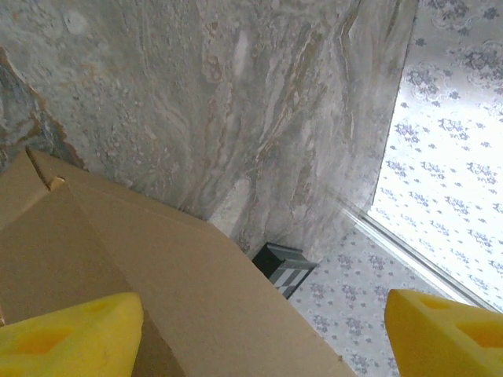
The lateral offset of the cardboard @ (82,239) from the gripper fingertips is 74mm left.
Projected onto the approach axis, the distance from the fingertips to the cardboard comes to 37mm.
